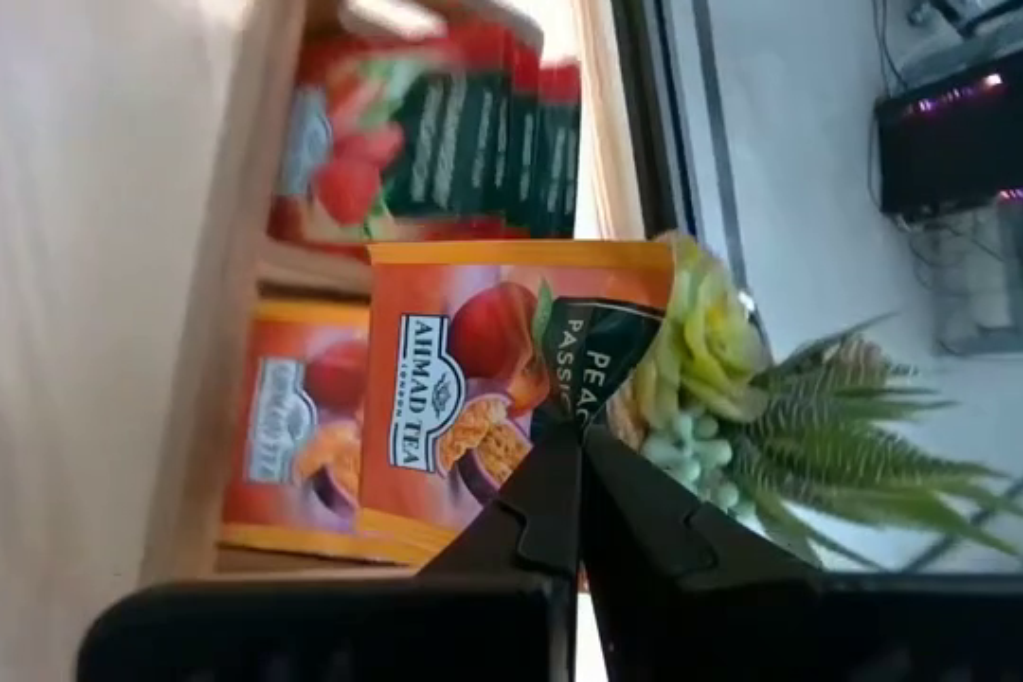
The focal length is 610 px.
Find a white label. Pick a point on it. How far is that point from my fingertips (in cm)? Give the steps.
Where the fingertips would meet: at (586, 444), depth ~ 10.9 cm
White label: at (429, 394), depth ~ 12.6 cm
Forward = object depth - fingertip depth = 12.6 - 10.9 = 1.7 cm
Right of the fingertips ~ -3.1 cm
Down from the fingertips ~ -0.7 cm
Total distance = sqrt(forward**2 + right**2 + down**2) = sqrt(1.7**2 + (-3.1)**2 + (-0.7)**2) = 3.6 cm
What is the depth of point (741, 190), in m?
1.813
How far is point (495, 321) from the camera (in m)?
0.121
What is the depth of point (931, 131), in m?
2.125
